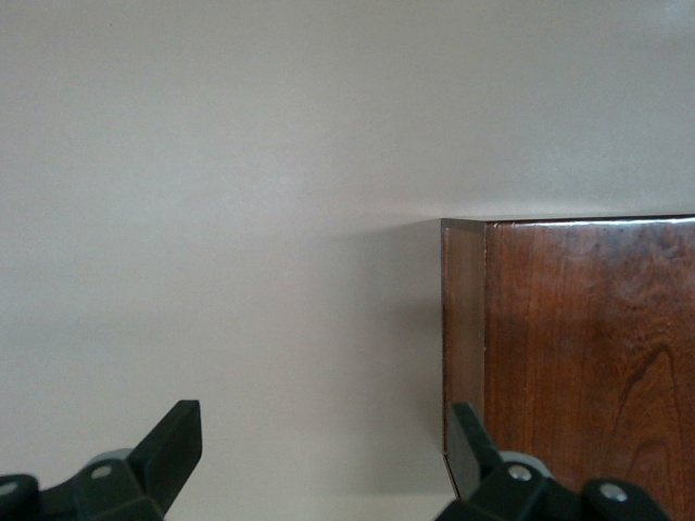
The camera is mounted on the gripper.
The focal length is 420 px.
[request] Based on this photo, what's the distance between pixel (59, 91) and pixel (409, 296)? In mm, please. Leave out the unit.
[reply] 555
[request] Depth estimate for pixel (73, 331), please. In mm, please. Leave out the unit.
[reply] 608
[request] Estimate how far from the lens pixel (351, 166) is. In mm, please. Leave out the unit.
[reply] 566
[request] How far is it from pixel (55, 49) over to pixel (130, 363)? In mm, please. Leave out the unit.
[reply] 442
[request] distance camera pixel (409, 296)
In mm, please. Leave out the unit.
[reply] 585
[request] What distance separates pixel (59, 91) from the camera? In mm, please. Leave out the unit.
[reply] 567
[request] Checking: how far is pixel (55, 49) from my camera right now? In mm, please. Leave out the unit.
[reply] 560
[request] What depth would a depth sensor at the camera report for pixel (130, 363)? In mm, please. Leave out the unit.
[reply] 611
